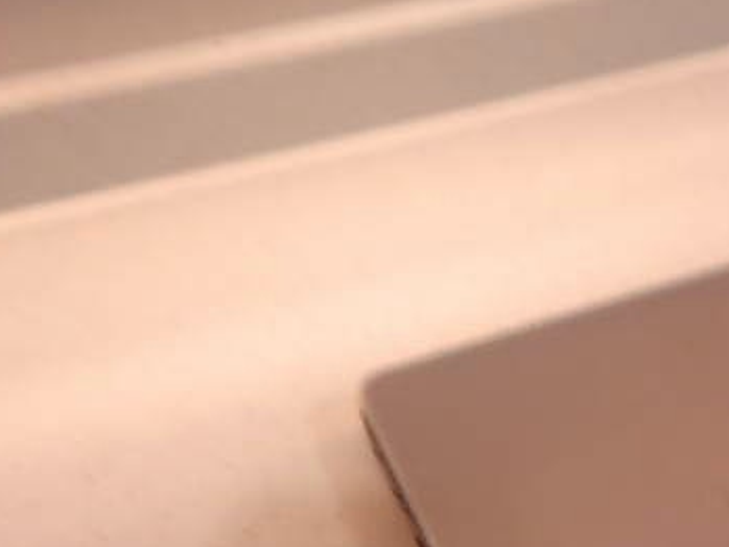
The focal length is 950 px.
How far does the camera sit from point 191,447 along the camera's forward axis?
29.9 centimetres

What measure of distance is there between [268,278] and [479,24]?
15.6 centimetres

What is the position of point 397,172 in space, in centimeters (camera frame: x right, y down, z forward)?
(1.5, -4.5, 41.6)

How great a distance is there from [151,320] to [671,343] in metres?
0.182

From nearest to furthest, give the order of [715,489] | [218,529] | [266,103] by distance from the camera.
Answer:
[715,489]
[218,529]
[266,103]

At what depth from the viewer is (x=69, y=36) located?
0.382 metres

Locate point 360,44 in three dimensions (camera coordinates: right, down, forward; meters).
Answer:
(-0.002, -0.099, 0.411)

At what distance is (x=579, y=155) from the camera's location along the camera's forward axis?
41.8 cm

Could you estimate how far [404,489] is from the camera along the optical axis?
25.4 centimetres

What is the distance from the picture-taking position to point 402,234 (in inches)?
14.94

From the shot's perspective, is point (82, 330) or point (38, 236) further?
point (38, 236)

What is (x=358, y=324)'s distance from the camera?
33.9cm

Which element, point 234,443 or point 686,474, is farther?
point 234,443

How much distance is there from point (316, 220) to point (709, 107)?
0.646 feet

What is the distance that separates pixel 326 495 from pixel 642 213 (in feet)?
0.601

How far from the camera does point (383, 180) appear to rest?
412mm

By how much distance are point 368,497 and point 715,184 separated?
213 millimetres

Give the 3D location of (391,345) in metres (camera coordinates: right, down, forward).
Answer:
(0.009, 0.025, 0.329)

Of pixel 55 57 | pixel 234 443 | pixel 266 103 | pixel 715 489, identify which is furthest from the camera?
pixel 266 103

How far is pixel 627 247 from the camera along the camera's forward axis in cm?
36.4

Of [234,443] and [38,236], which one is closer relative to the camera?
[234,443]

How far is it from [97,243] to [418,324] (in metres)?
0.141

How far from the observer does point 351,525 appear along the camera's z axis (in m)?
0.271
